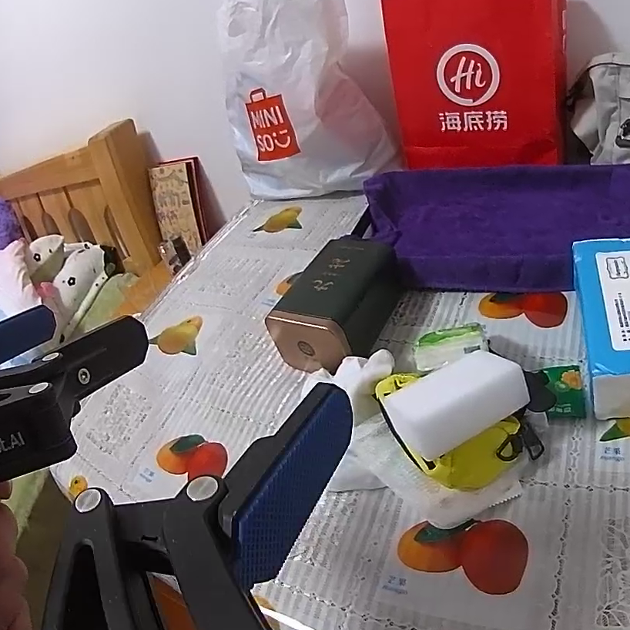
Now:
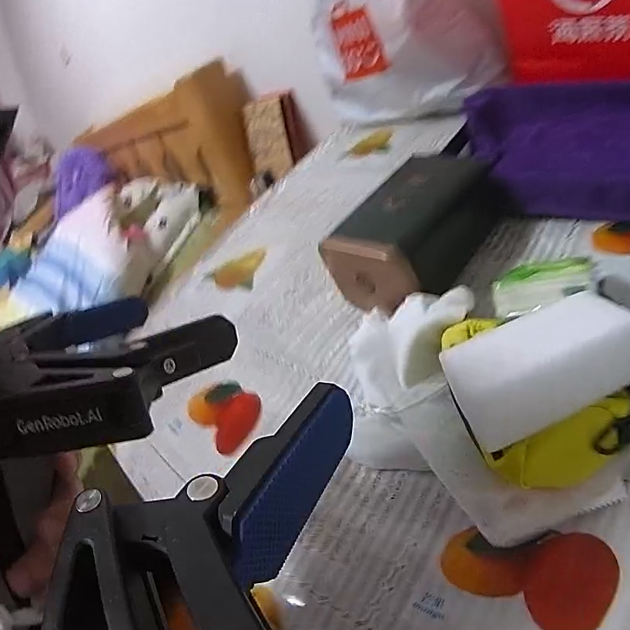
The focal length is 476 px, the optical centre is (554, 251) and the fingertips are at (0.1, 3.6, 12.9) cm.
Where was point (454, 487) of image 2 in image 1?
[400, 494]
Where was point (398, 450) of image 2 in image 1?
[352, 474]
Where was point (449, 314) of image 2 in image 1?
[380, 371]
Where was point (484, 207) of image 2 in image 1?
[391, 283]
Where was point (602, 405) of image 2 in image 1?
[499, 426]
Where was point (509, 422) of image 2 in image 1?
[438, 440]
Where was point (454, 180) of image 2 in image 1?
[369, 262]
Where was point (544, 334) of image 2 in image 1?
[455, 380]
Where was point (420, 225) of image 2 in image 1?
[347, 301]
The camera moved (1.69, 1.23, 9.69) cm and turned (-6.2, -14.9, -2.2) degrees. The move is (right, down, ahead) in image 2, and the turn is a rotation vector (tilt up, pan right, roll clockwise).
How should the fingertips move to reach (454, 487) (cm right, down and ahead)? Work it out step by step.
In image 1: (400, 494)
Lens distortion: too large to triangulate
Depth ~ 19.4 cm
Right of the camera ~ -4.6 cm
Down from the camera ~ 10.7 cm
From the fingertips = (right, down, depth) - fingertips = (-4.6, 10.7, 19.4) - (0.1, 3.6, 12.9) = (-4.7, 7.1, 6.5) cm
Between the fingers? no
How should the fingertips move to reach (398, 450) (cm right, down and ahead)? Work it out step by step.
In image 1: (352, 474)
Lens distortion: too large to triangulate
Depth ~ 23.9 cm
Right of the camera ~ -8.7 cm
Down from the camera ~ 11.1 cm
From the fingertips = (right, down, depth) - fingertips = (-8.7, 11.1, 23.9) - (0.1, 3.6, 12.9) = (-8.8, 7.5, 11.0) cm
Between the fingers? no
